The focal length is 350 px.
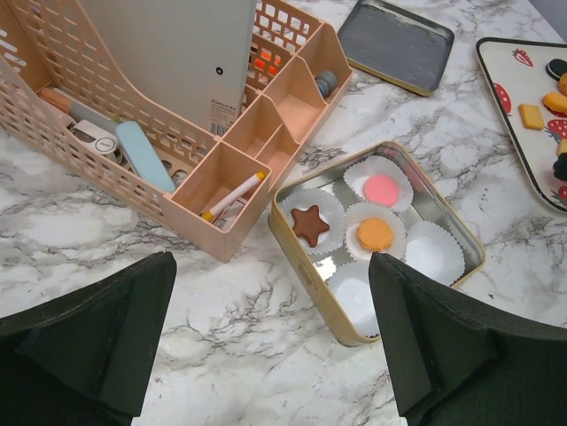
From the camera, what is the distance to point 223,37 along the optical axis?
330mm

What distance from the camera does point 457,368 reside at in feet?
0.24

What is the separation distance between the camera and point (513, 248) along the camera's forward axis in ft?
1.49

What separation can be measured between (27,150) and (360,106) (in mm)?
445

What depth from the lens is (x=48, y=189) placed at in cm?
39.5

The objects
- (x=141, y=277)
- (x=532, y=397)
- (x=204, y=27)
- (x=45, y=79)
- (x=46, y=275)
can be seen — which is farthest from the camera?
(x=45, y=79)

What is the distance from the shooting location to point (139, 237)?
386 millimetres

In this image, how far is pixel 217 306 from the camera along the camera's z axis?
367 millimetres

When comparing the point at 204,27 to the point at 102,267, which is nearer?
the point at 204,27

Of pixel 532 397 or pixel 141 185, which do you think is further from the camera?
pixel 141 185

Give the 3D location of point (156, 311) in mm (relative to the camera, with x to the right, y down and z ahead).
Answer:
(-48, 35, 128)

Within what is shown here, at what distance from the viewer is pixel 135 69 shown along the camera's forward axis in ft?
1.26

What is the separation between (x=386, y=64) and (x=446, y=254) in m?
0.34

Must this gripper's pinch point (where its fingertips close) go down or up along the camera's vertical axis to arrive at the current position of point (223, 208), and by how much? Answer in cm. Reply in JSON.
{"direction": "up", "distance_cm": 2.9}

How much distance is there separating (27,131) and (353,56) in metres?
0.47

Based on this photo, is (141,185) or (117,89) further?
(117,89)

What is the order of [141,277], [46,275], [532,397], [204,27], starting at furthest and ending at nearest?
1. [46,275]
2. [204,27]
3. [141,277]
4. [532,397]

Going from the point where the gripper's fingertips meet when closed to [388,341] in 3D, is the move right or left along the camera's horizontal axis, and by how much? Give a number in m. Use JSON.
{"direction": "right", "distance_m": 0.043}

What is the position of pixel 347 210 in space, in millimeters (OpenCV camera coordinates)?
(72, -8, 409)

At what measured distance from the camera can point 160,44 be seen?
1.157ft

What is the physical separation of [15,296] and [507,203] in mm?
606

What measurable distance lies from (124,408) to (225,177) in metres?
0.32

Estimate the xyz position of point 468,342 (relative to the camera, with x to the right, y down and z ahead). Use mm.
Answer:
(37, 25, 70)

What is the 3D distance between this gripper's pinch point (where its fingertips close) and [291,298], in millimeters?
244

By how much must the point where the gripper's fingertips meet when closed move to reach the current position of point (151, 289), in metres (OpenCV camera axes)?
(-0.042, 0.007, -0.026)

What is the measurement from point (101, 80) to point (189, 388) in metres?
0.33

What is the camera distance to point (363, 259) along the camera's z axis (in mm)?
403
